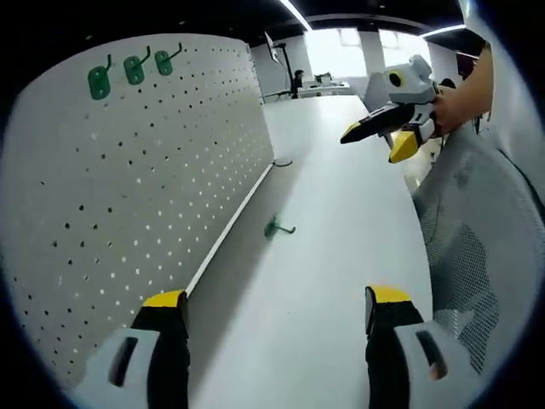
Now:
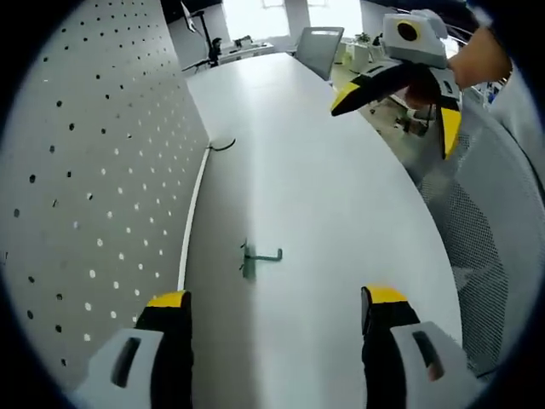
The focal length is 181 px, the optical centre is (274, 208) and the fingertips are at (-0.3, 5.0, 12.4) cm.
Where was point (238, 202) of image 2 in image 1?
[279, 198]
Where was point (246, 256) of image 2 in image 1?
[271, 224]
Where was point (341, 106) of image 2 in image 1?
[348, 138]
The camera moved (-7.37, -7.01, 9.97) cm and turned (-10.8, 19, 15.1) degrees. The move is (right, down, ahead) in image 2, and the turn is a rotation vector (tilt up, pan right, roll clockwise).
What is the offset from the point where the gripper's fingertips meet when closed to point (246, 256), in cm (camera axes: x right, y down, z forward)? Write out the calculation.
Same point in image 1: (271, 224)
Lens distortion: small
Without the rotation = (271, 224) rotated by (10.8, -19, -15.1) degrees = (209, 198)
Disparity in y = 198 - 256 = -58 px
Pixels from centre = 198 - 208 = -10 px
Depth = (focal length * move down - pixels from centre * move ahead) / disparity = (181 * (-7.01) - (-10) * 9.97) / (-58) = (-1268.81 - (-99.7)) / (-58) = -1169.11 / (-58) = 20.2 cm
Right of the camera: about -3.3 cm
Down from the camera: about 5.6 cm
Offset = (right, down, depth) - fingertips = (-3.3, 5.6, 20.2) - (-0.3, 5.0, 12.4) = (-3.0, 0.6, 7.8) cm
Would the fingertips close on that exact spot? no
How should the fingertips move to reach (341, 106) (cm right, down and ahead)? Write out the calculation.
Same point in image 1: (348, 138)
Lens distortion: significant, but it mostly cancels in the depth
Without the rotation = (348, 138) rotated by (10.8, -19, -15.1) degrees = (263, 91)
Disparity in x = 263 - 341 = -78 px
Pixels from centre = 263 - 274 = -11 px
Depth = (focal length * move right - pixels from centre * move ahead) / disparity = (181 * (-7.37) - (-11) * 9.97) / (-78) = (-1333.97 - (-109.67)) / (-78) = -1224.3 / (-78) = 15.7 cm
Right of the camera: about 6.8 cm
Down from the camera: about -10.5 cm
Offset = (right, down, depth) - fingertips = (6.8, -10.5, 15.7) - (-0.3, 5.0, 12.4) = (7.1, -15.5, 3.3) cm
Would the fingertips close on that exact spot? no
